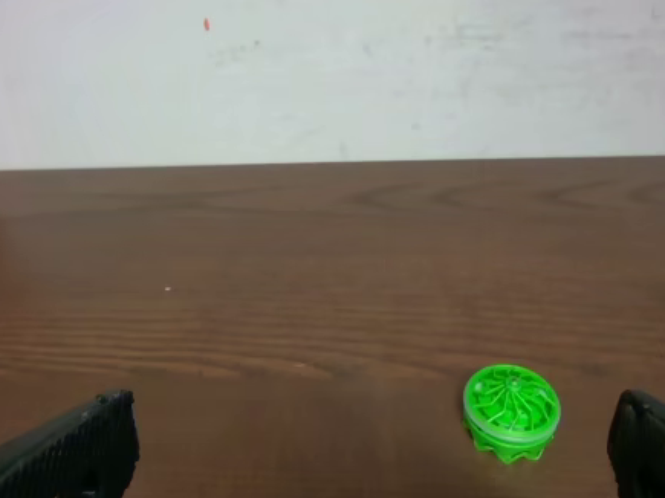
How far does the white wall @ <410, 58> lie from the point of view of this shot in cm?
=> 53.5 centimetres
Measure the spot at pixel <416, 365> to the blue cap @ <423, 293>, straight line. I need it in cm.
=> no blue cap in this image
